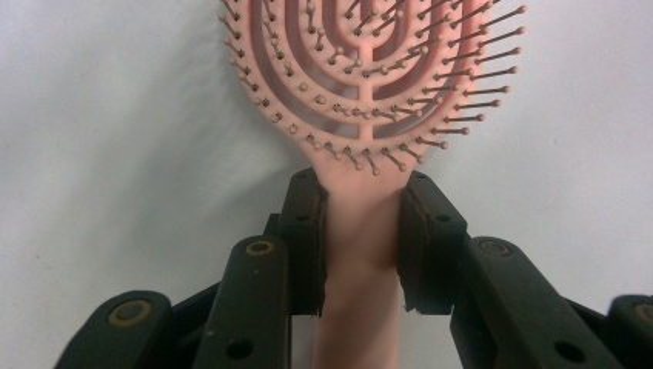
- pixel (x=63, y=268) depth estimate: 10.8 centimeters
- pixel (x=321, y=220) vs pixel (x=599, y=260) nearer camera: Pixel (x=321, y=220)
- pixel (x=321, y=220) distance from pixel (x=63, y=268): 9.1 centimeters
